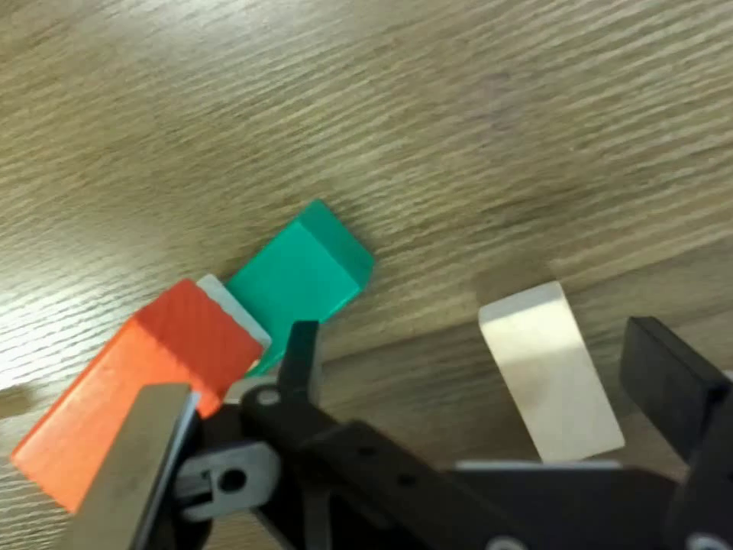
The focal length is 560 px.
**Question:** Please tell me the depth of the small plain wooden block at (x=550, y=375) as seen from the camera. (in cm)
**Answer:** About 18.5 cm.

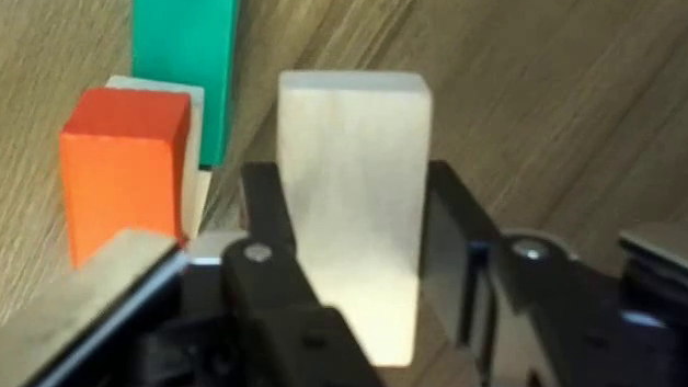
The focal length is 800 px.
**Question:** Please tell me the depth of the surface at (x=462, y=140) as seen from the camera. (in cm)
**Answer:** About 28.1 cm.

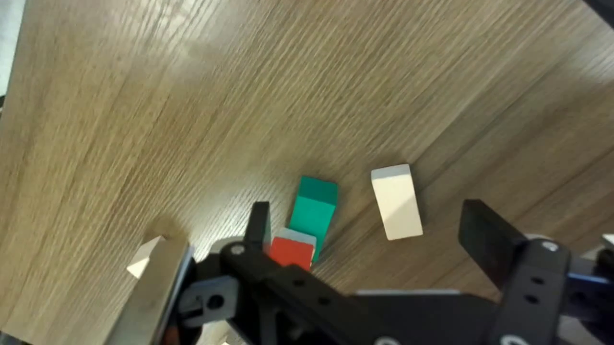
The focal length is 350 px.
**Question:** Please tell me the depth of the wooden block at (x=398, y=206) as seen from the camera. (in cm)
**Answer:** About 27.2 cm.

